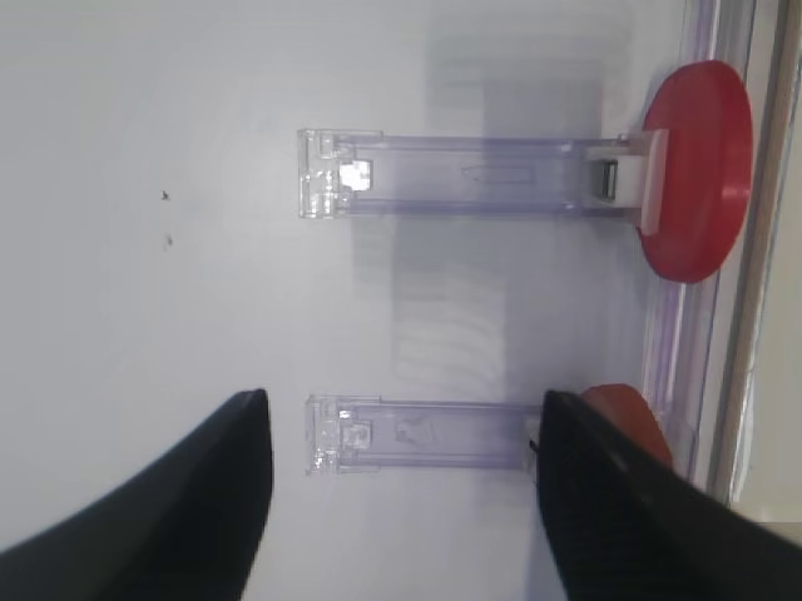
[INFO] the red slice near (698, 169) length (mm): 76
[INFO] the red slice near (698, 169) z-depth (mm): 207
